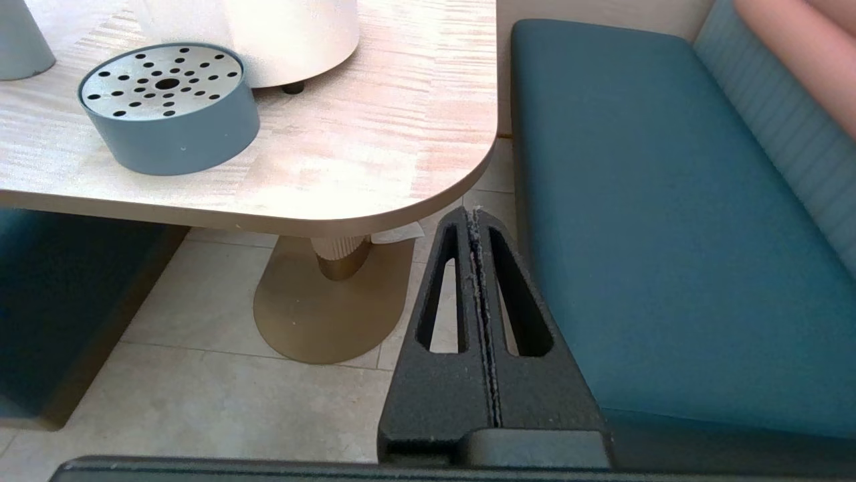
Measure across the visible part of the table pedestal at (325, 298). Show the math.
Physical size: about 38.2 cm
Endpoints: (256, 293), (403, 304)
Size in the image = sqrt((403 - 256)^2 + (304 - 293)^2) = 147 px
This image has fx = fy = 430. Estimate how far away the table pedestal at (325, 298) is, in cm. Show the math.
Depth = focal length * physical size / size in the image = 430 * 38.2 / 147 = 111.7 cm
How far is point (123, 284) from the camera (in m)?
0.983
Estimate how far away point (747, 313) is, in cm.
60.0
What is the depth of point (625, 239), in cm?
68.3
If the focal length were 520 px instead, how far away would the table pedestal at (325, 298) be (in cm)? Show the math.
Depth = focal length * physical size / size in the image = 520 * 38.2 / 147 = 135.1 cm
